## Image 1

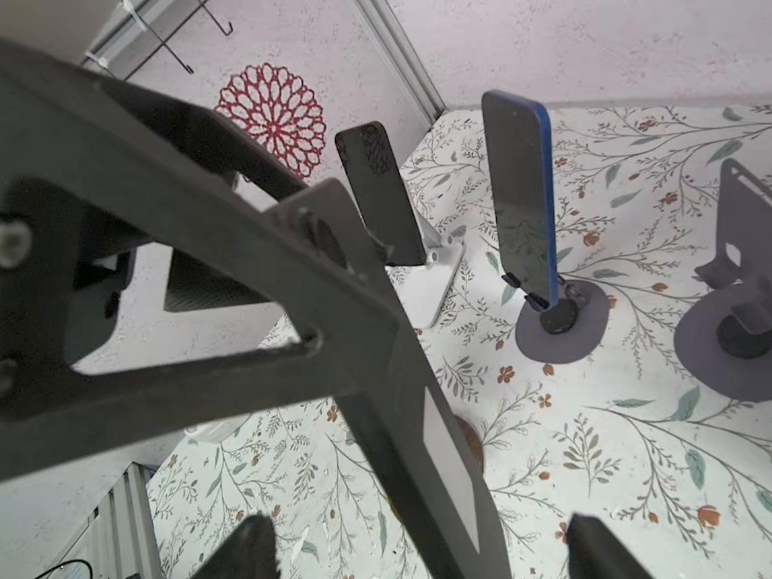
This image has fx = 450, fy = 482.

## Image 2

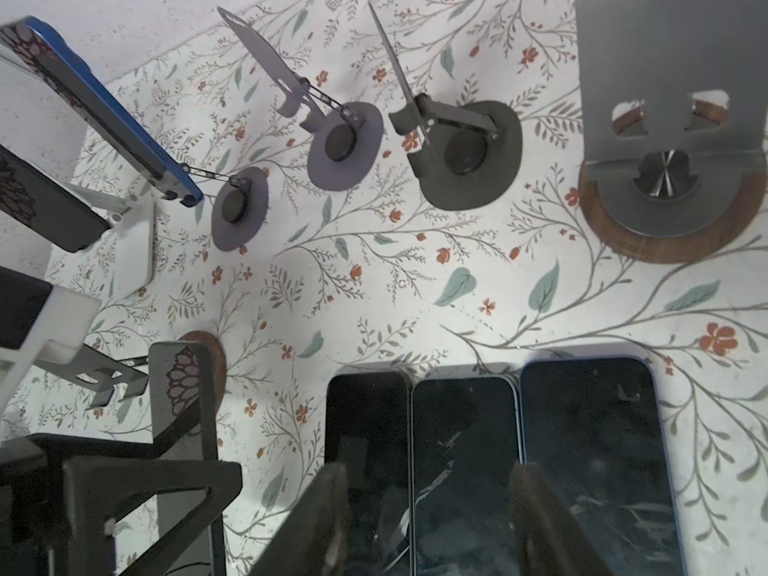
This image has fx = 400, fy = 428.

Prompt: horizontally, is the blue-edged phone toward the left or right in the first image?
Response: Right.

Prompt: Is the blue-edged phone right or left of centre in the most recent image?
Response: Left.

